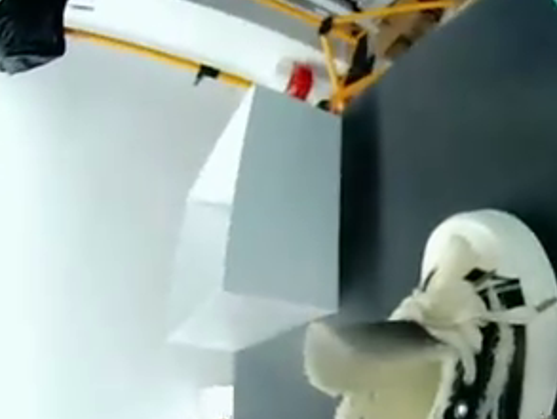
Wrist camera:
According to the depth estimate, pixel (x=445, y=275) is 0.212 m from the camera.
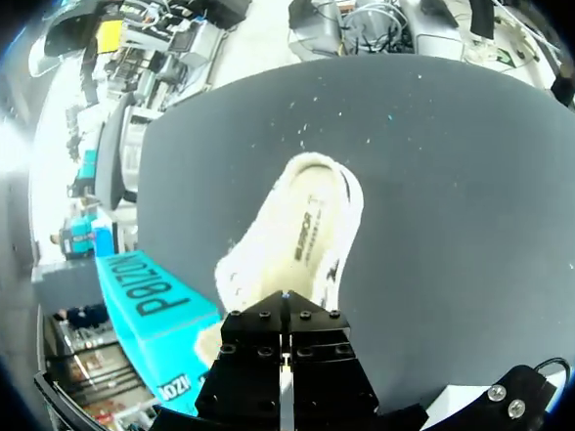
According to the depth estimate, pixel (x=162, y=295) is 0.311 m from the camera.
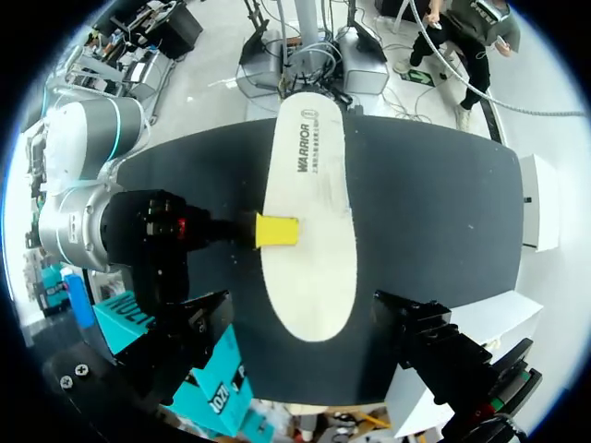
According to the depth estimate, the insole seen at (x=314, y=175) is 0.169 m from the camera.
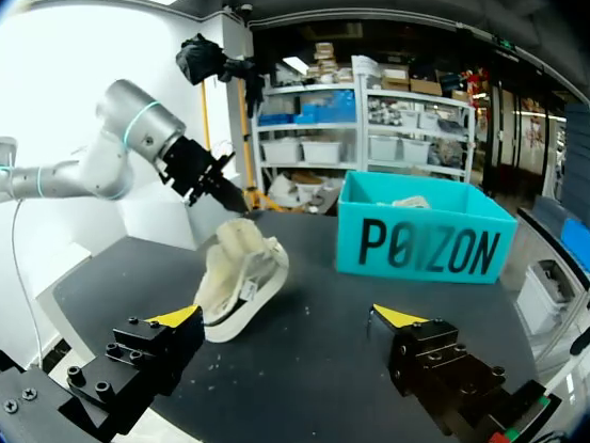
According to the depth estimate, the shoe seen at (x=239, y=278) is 0.337 m from the camera.
